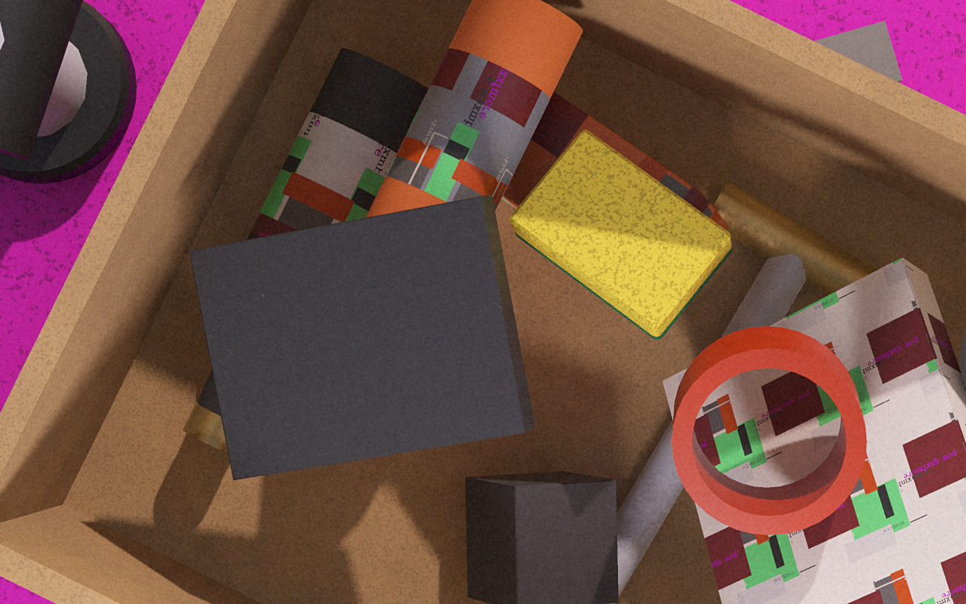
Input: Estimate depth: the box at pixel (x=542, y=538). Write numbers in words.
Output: four feet
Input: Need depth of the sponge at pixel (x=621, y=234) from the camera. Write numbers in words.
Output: four feet
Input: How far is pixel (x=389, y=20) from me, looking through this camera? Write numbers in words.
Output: four feet
